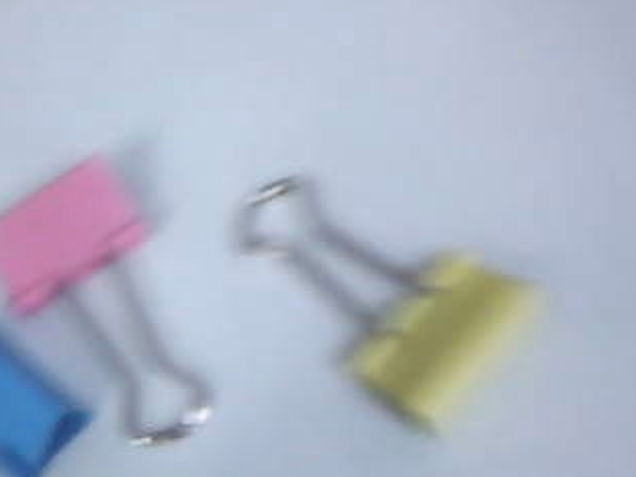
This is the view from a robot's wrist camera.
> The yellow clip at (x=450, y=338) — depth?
Approx. 14.3 cm.
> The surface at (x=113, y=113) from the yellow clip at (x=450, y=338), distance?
Approx. 7.3 cm.
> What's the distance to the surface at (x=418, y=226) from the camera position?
Approx. 15.5 cm.
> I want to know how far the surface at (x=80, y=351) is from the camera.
Approx. 15.3 cm.
